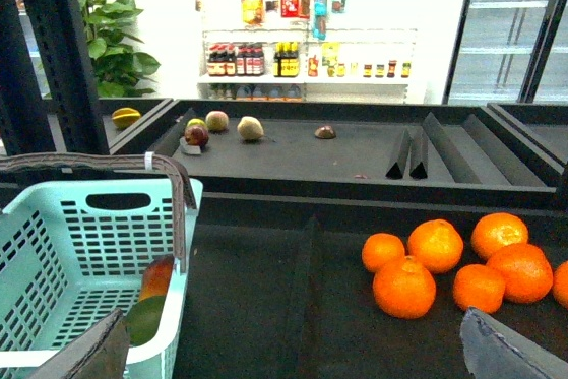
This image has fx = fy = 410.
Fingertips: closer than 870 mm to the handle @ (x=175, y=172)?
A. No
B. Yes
B
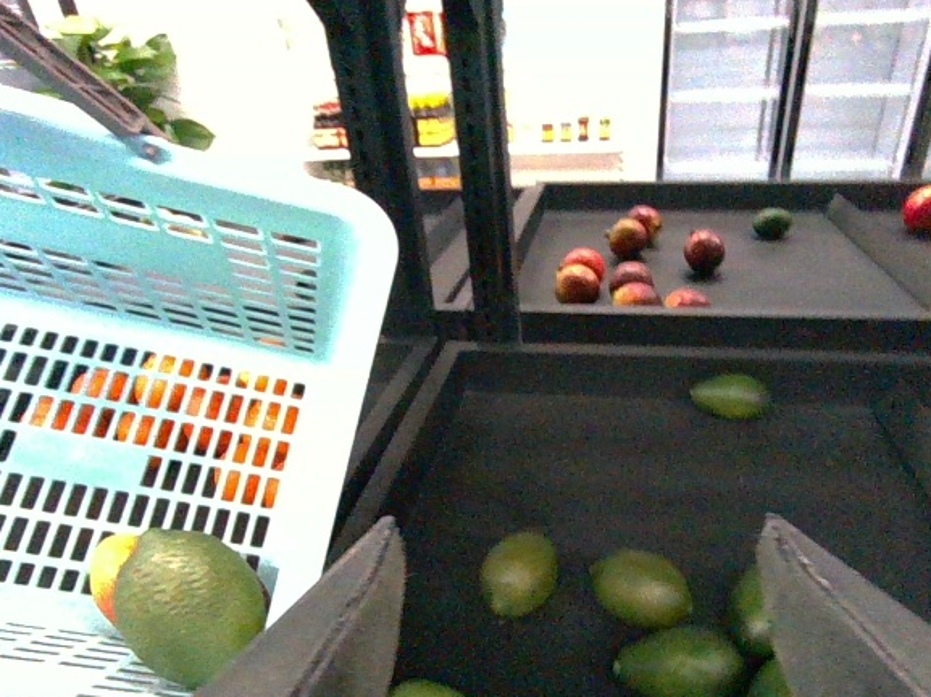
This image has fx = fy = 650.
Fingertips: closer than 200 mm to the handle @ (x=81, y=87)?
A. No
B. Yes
A
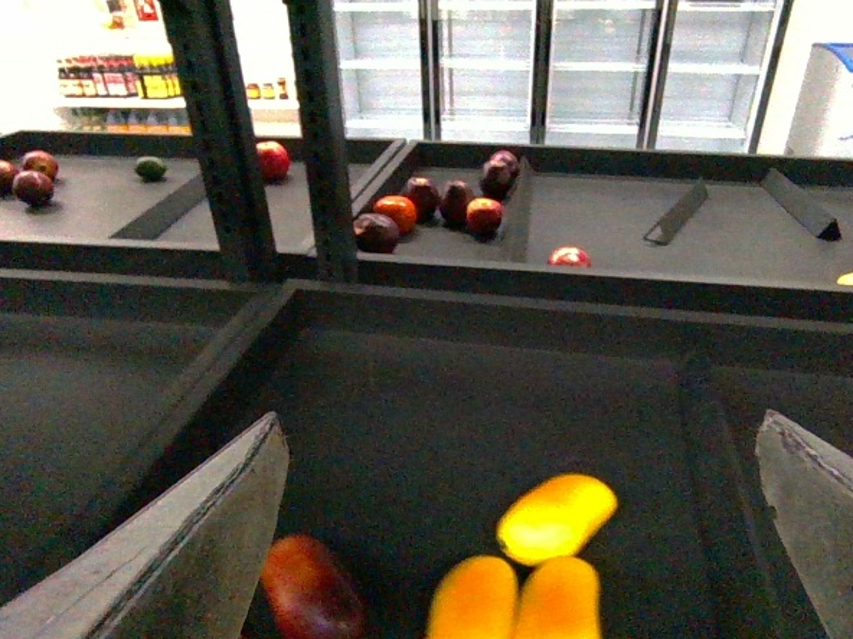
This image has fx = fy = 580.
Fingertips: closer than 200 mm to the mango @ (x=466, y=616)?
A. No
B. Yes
A
